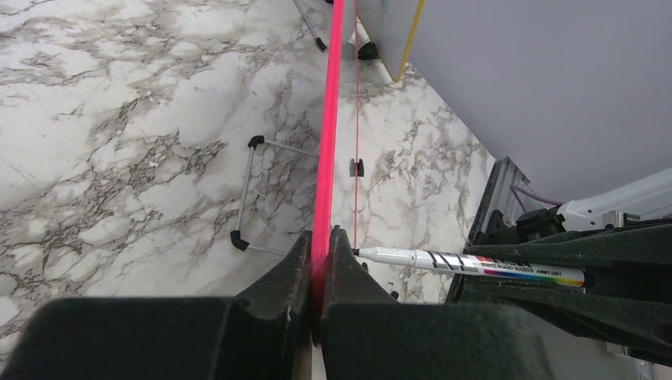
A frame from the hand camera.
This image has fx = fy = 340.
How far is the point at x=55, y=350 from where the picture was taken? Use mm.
Roughly 31 millimeters.

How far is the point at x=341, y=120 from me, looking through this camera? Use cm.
Roughly 57.0 centimeters.

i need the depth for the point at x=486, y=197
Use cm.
Roughly 72.9 centimeters.

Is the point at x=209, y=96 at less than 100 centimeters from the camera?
Yes.

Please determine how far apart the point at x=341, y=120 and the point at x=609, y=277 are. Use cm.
Roughly 44.8 centimeters.

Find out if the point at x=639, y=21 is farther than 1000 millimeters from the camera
No.

